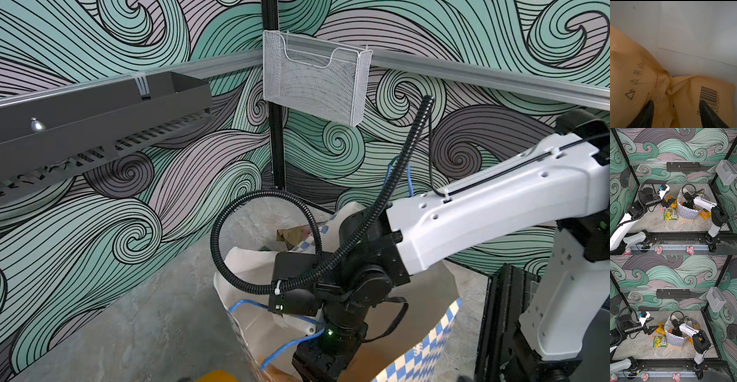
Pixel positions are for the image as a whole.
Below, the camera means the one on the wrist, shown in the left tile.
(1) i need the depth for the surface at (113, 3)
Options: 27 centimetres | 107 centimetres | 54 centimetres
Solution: 54 centimetres
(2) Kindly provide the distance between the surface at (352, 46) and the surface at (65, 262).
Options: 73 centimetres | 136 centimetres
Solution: 73 centimetres
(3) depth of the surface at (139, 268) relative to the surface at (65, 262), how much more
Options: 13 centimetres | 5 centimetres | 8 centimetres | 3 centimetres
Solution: 13 centimetres
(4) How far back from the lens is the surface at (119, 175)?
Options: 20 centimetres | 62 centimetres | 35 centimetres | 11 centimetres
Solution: 62 centimetres
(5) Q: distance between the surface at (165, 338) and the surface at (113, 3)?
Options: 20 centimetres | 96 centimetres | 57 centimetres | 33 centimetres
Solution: 57 centimetres
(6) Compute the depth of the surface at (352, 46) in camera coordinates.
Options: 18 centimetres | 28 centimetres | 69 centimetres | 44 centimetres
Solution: 69 centimetres
